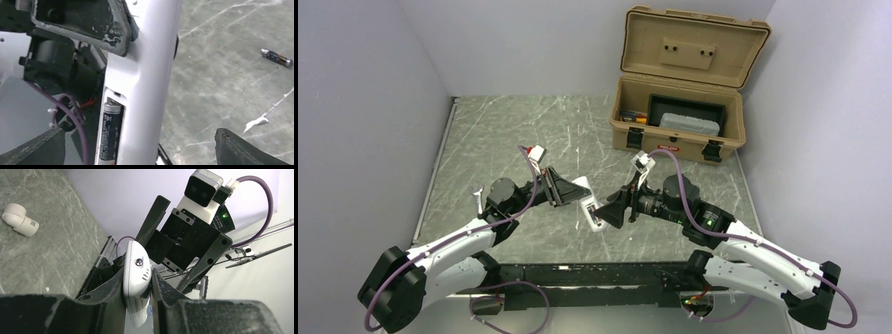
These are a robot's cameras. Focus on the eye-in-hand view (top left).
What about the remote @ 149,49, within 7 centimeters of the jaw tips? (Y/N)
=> Y.
